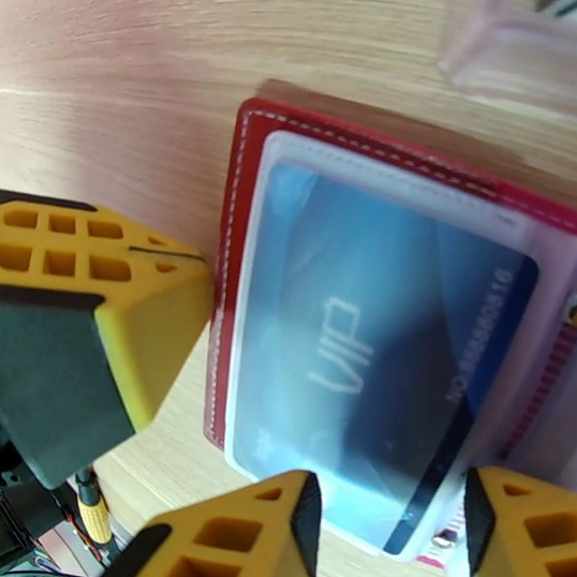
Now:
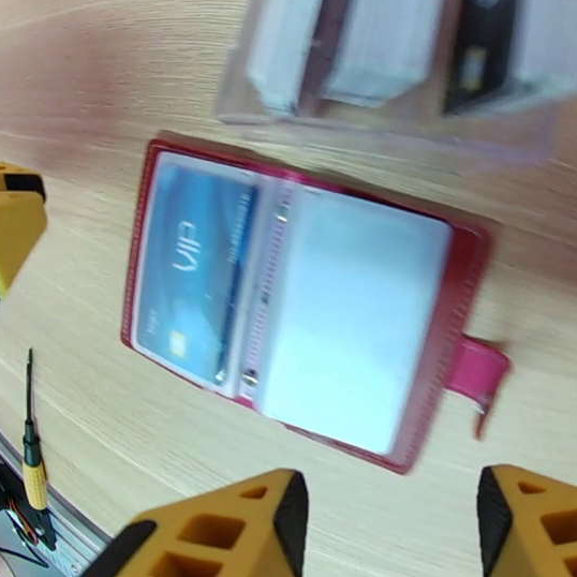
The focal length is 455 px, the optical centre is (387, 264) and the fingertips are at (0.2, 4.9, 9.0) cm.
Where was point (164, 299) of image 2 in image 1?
[288, 423]
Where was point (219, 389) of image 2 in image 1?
[392, 557]
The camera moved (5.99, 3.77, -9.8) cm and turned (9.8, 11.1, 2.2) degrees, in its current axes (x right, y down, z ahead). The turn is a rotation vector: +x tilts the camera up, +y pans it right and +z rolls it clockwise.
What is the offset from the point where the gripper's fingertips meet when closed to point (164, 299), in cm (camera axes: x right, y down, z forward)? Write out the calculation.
Match in image 1: (288, 423)
Lens distortion: small
Corrected for the turn = (288, 423) rotated by (-9.8, -11.1, -2.2) degrees = (186, 538)
Parallax in y = 538 − 299 = 239 px
Pixels from centre = 538 − 264 = 274 px
Depth = (focal length × move down − pixels from centre × move ahead) ÷ parallax = (455 × 3.77 − 274 × (-9.8)) ÷ 239 = (1715.35 − (-2685.2)) ÷ 239 = 4400.55 ÷ 239 = 18.4 cm
Right of the camera ≈ -9.9 cm
Down from the camera ≈ 1.6 cm
Offset = (right, down, depth) − fingertips = (-9.9, 1.6, 18.4) − (0.2, 4.9, 9.0) = (-10.1, -3.3, 9.4) cm
Between the fingers? no
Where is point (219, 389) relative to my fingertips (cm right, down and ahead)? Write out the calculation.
Match in image 1: (392, 557)
Lens distortion: too large to triangulate
Depth ≈ 18.2 cm
Right of the camera ≈ -7.3 cm
Down from the camera ≈ 5.5 cm
Offset = (right, down, depth) − fingertips = (-7.3, 5.5, 18.2) − (0.2, 4.9, 9.0) = (-7.5, 0.6, 9.2) cm
Between the fingers? no
